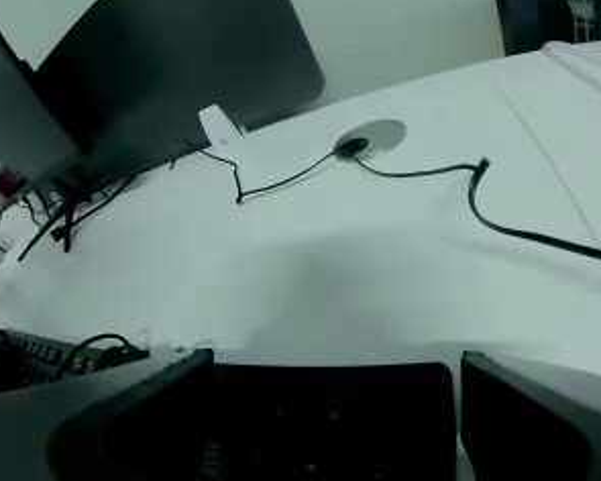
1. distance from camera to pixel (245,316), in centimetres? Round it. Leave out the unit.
18
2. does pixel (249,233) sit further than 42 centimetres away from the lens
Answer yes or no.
No.
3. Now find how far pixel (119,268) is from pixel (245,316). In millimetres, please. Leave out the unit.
201
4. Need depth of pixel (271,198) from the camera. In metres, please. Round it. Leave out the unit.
0.26
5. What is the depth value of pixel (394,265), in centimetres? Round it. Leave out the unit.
16
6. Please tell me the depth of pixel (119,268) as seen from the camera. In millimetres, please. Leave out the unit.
303
